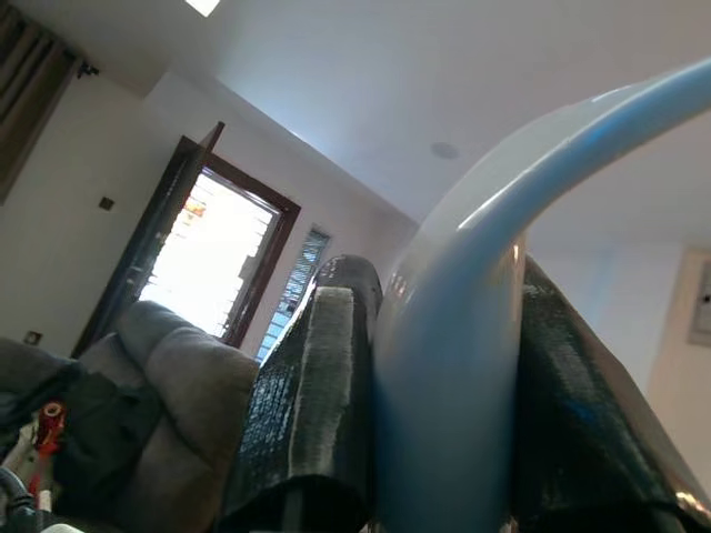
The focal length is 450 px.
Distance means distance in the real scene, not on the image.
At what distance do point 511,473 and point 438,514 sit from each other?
12mm

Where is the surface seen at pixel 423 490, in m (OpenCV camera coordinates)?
(0.009, 0.032, 0.061)

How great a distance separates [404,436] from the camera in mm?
61

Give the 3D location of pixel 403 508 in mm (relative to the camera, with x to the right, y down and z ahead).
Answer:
(7, 35, 63)

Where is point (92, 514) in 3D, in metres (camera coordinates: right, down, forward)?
(-0.488, 0.473, 0.828)

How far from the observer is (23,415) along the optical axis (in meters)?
0.939

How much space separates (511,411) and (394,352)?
18mm

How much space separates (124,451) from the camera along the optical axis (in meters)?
0.875

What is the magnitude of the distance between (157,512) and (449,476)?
0.983 metres

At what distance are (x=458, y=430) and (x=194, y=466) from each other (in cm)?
98.0

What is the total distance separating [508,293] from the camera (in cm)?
6.1

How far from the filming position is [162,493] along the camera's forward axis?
34.03 inches

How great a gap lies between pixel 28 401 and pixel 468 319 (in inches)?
46.35

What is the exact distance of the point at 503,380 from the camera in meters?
0.060

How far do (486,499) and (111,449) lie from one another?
3.294 ft

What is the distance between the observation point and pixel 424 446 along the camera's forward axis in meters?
0.060

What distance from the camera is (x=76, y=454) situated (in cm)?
83.2

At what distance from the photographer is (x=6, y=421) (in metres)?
0.932
